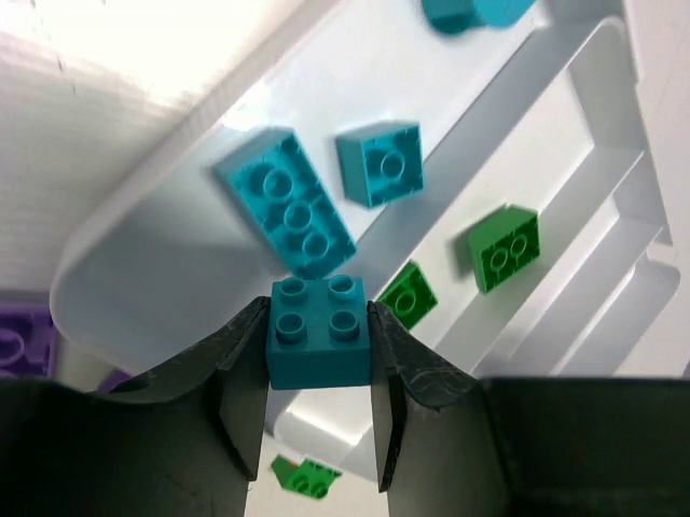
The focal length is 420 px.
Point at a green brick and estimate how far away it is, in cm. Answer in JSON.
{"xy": [504, 241], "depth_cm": 24.6}
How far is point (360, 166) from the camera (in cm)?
18.4
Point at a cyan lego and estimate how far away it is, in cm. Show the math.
Position in the image: (272, 175)
Opposite edges: (246, 143), (334, 267)
Size in pixels = √((334 − 246)² + (267 − 143)²) = 152 px
Actual size ≈ 6.5 cm
Distance from the camera = focal length × actual size / size in pixels = 420 × 6.5 / 152 = 18.0 cm
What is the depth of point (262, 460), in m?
0.245
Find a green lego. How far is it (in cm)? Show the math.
Position in the image: (309, 479)
Opposite edges: (272, 466), (329, 485)
Size in pixels = √((329 − 272)² + (485 − 466)²) = 60 px
Actual size ≈ 3.6 cm
Distance from the camera = focal length × actual size / size in pixels = 420 × 3.6 / 60 = 25.2 cm
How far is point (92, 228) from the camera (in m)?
0.142
